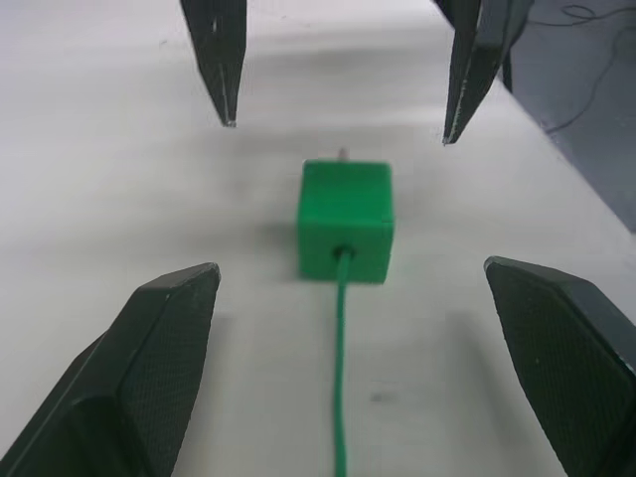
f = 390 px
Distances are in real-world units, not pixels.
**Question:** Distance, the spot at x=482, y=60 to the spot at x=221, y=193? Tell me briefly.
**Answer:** Somewhere around 103 mm.

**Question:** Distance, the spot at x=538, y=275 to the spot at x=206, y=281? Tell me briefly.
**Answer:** Somewhere around 73 mm.

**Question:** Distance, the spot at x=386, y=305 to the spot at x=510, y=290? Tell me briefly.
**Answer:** Somewhere around 41 mm.

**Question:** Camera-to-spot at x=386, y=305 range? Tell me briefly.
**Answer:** Roughly 122 mm from the viewpoint.

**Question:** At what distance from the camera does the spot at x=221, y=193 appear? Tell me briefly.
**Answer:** Estimated at 157 mm.

